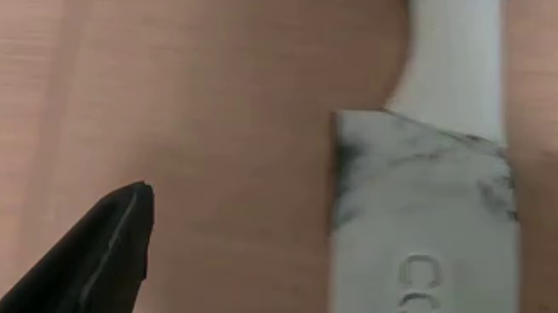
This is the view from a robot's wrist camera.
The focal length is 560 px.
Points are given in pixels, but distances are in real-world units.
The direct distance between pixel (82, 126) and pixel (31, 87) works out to 2.2 cm.
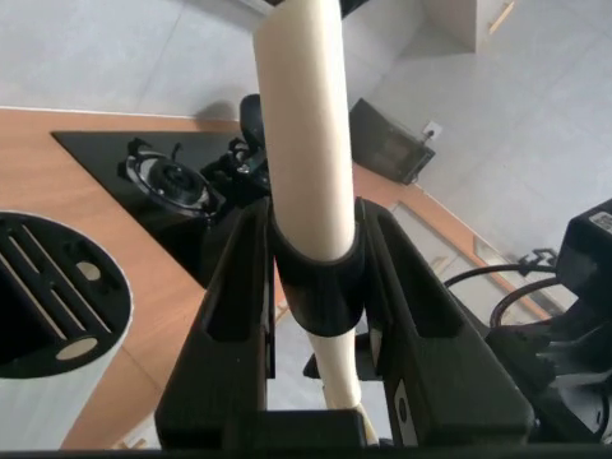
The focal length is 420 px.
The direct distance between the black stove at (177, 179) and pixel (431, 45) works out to 170.6 cm.
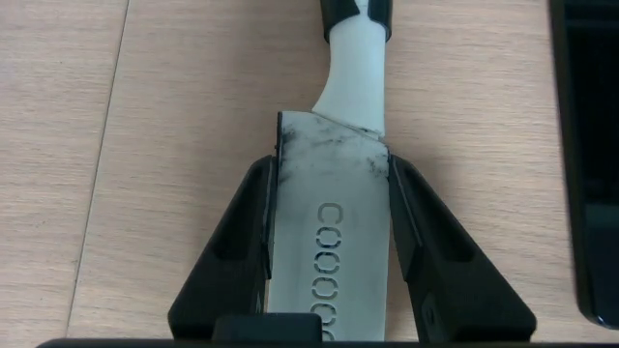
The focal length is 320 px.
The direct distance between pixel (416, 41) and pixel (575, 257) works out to 13.0 cm.
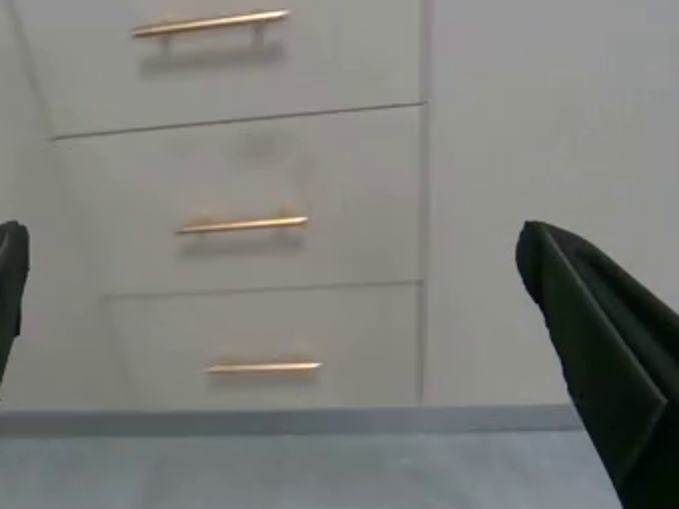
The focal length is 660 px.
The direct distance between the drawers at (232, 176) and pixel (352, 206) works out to 14.1 cm.
